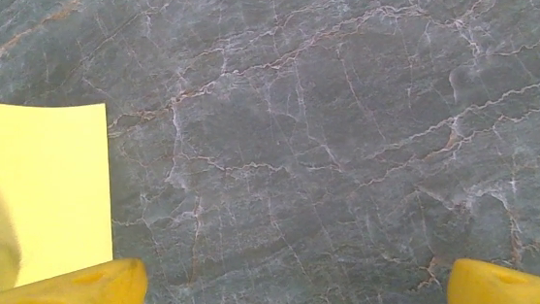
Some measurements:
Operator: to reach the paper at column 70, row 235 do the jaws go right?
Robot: no
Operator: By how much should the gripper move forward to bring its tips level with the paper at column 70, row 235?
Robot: ~9.2 cm
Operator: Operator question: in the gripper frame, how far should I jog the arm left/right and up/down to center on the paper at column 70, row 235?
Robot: 12.4 cm to the left, 6.6 cm down
